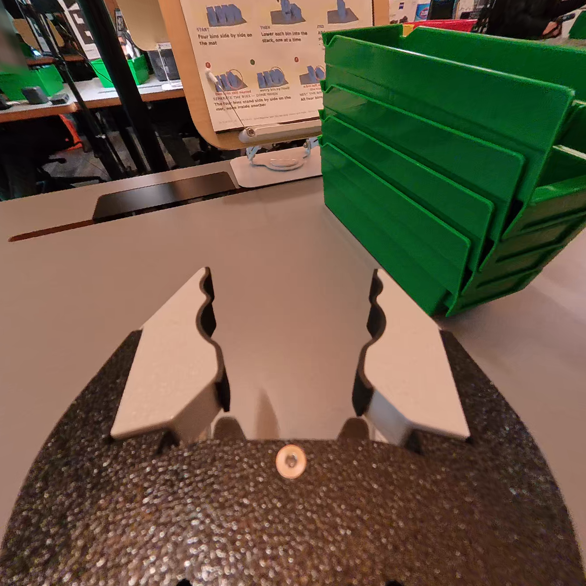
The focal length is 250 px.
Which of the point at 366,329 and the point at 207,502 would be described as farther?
the point at 366,329

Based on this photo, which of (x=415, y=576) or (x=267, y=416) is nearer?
(x=415, y=576)

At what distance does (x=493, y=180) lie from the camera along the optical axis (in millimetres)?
153

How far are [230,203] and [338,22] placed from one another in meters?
0.316

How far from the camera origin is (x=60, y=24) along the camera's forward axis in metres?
2.080

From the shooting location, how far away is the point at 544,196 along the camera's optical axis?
5.89 inches

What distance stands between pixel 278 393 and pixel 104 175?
2.877 meters

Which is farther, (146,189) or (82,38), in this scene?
(82,38)

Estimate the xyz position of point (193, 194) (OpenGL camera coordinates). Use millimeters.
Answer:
(-190, 188, -470)

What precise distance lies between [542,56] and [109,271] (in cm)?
48.4

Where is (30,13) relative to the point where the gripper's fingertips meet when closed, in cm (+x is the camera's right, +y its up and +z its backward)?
(-97.9, 103.1, -76.6)

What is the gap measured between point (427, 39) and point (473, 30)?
379.0cm

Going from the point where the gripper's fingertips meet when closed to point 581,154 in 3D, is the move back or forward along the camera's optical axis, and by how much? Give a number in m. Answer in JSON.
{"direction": "forward", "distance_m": 0.020}

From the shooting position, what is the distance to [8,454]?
0.191 meters

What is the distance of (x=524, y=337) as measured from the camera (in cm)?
23.8

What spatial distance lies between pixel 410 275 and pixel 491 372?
4.35 inches

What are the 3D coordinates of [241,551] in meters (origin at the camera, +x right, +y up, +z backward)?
(-0.008, -0.041, -0.039)

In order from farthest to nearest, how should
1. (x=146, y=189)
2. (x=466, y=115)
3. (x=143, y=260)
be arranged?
(x=146, y=189) > (x=143, y=260) > (x=466, y=115)

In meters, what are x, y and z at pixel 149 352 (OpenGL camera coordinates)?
(-0.046, -0.019, -0.079)

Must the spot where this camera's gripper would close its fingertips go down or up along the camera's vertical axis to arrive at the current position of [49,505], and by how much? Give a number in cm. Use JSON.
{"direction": "down", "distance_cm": 5.5}

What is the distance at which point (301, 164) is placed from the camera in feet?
1.724

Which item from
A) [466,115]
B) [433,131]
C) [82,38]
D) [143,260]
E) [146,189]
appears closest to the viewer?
[466,115]

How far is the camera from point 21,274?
0.335 m

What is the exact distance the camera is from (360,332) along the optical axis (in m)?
0.251

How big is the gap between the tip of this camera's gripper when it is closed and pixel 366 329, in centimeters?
13.6

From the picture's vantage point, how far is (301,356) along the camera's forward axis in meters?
0.236
